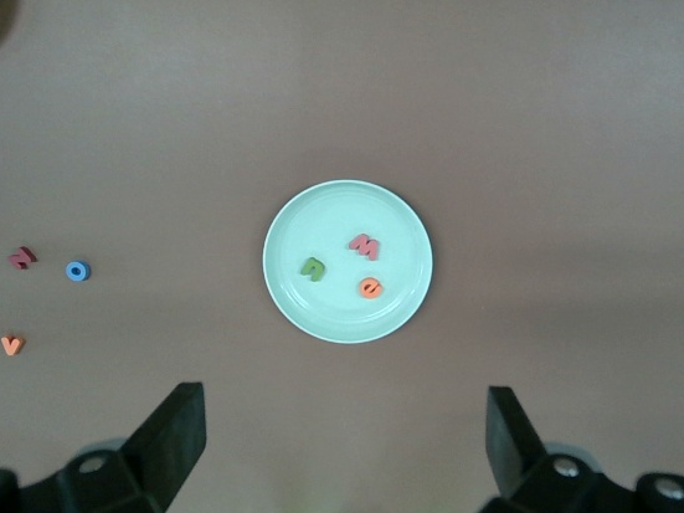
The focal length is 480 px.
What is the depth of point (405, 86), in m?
0.549
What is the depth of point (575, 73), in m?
0.542
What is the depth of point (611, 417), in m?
0.614
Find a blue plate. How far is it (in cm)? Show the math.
Position in the image: (313, 231)
Edge pixels: (263, 262), (432, 262)
Size in pixels = 432 - 263 = 169 px
True size ≈ 19.9 cm
Depth = focal length × true size / size in pixels = 480 × 19.9 / 169 = 56.5 cm
